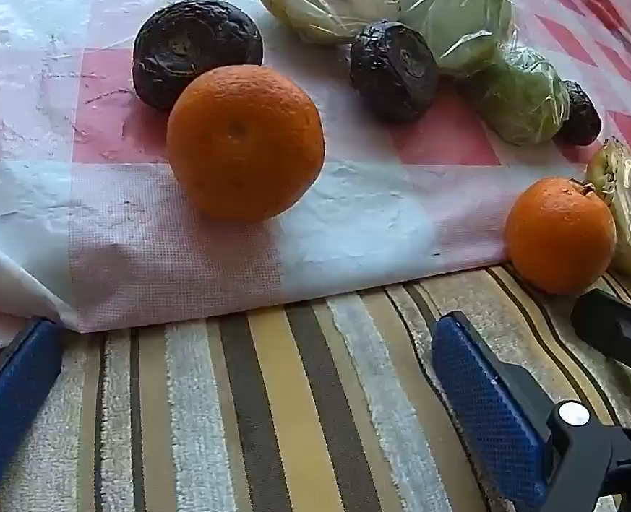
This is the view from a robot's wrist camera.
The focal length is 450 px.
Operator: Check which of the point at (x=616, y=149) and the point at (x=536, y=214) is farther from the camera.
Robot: I think the point at (x=616, y=149).
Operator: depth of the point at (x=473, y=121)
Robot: 0.191 m, roughly.
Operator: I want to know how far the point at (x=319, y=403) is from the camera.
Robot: Roughly 0.106 m from the viewpoint.
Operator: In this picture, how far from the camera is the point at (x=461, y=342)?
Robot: That's 0.105 m.
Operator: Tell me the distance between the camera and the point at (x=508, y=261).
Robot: 0.156 m from the camera.
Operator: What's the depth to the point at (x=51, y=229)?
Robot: I'd say 0.101 m.
